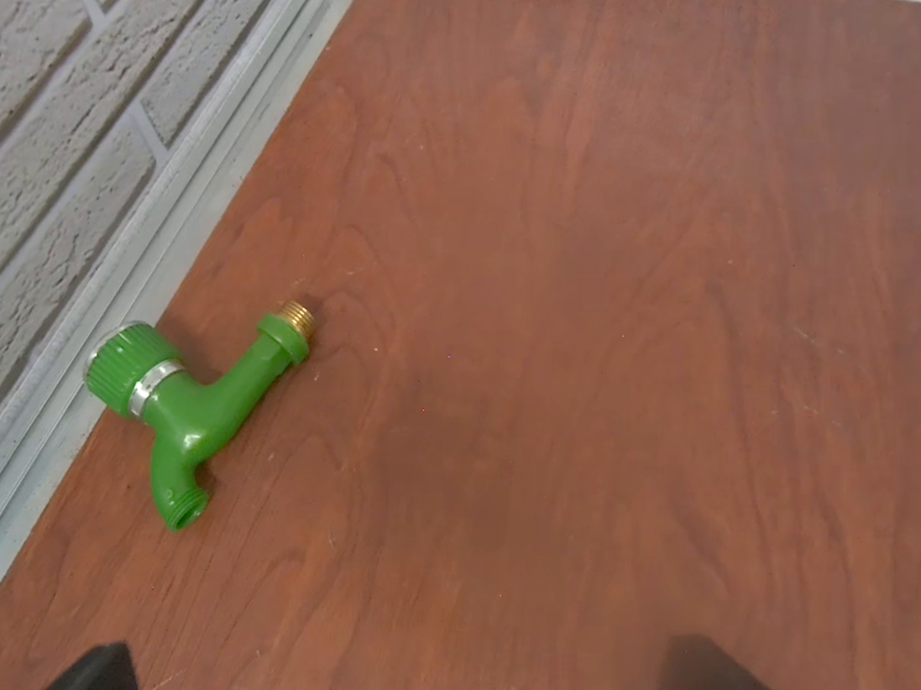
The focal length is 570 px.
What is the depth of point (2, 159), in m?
0.284
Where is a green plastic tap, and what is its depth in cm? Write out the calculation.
Position in the image: (138, 378)
Edge pixels: (113, 334), (243, 421)
Apparent span = √((243 - 113)² + (421 - 334)²) = 156 px
Real span ≈ 7.0 cm
Depth = focal length · real span / apparent span = 570 · 7.0 / 156 = 25.6 cm
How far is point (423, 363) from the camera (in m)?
0.279
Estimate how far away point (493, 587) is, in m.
0.233
